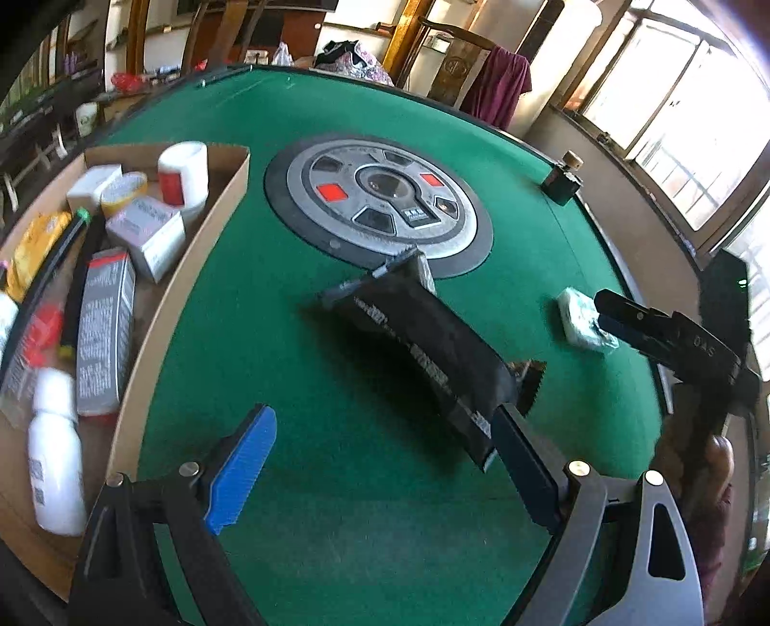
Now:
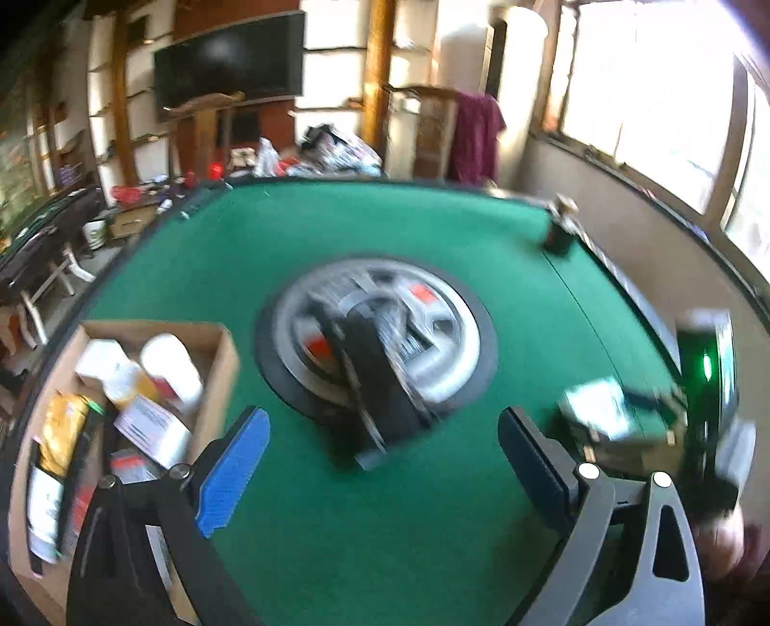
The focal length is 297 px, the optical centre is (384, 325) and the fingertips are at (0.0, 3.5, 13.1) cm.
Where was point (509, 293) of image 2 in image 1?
[508, 207]
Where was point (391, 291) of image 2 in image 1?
[404, 171]
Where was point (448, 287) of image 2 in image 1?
[455, 184]
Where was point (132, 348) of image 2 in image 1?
[136, 170]
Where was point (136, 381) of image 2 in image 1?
[137, 187]
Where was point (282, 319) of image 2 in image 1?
[298, 165]
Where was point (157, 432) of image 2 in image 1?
[152, 224]
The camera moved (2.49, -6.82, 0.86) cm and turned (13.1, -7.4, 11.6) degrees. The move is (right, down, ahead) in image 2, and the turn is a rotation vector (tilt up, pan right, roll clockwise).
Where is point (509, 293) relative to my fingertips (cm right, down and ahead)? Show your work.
In image 1: (508, 207)
Lens distortion: too large to triangulate
Estimated depth ~ 33.2 cm
Right of the camera ~ 15.1 cm
Down from the camera ~ -3.8 cm
From the fingertips = (right, down, depth) - fingertips = (15.1, -3.8, 33.2) - (0.0, 3.5, 13.1) = (15.1, -7.3, 20.1) cm
Would the fingertips close on that exact spot? no
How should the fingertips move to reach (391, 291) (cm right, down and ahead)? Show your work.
In image 1: (404, 171)
Lens distortion: too large to triangulate
Estimated depth ~ 31.1 cm
Right of the camera = (x - centre x) * depth / focal length = (391 - 384) * 31.1 / 297 = 0.7 cm
Down from the camera = (y - centre y) * depth / focal length = (291 - 325) * 31.1 / 297 = -3.6 cm
From the fingertips = (right, down, depth) - fingertips = (0.7, -3.6, 31.1) - (0.0, 3.5, 13.1) = (0.7, -7.1, 18.0) cm
Would the fingertips close on that exact spot? no
